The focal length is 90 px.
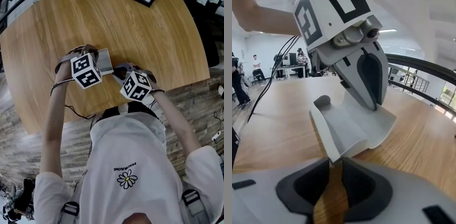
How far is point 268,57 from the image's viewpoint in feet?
10.700

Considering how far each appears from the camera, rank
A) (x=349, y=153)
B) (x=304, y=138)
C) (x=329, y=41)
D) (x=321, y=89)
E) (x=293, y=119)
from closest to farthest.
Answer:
(x=329, y=41)
(x=349, y=153)
(x=304, y=138)
(x=293, y=119)
(x=321, y=89)

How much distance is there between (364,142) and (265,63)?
239.70 inches

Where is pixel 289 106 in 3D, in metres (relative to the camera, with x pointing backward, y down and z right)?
(-0.233, -0.020, -0.167)

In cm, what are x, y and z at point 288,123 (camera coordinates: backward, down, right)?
(-16.8, 2.6, -12.4)

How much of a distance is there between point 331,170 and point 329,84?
45.5 centimetres

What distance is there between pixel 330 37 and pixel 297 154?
0.163 metres

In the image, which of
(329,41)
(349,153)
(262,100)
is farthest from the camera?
(262,100)

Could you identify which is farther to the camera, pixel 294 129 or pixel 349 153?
pixel 294 129

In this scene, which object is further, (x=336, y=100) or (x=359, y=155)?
(x=336, y=100)

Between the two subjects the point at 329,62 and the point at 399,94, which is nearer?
the point at 329,62

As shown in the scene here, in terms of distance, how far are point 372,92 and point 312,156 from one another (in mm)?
137

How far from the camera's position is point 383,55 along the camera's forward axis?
4.99 inches

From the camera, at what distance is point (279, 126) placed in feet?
0.517

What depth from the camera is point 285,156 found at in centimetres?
10.3

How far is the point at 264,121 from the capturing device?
161 millimetres

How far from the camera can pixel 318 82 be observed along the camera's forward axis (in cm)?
51.1

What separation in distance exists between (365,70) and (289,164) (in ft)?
0.645

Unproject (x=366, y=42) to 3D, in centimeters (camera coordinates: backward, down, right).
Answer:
(-10.6, -10.3, 3.5)

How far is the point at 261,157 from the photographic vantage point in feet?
0.293

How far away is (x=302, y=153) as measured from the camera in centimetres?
11.5

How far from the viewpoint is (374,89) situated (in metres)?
0.150

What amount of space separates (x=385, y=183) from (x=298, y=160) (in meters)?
0.114
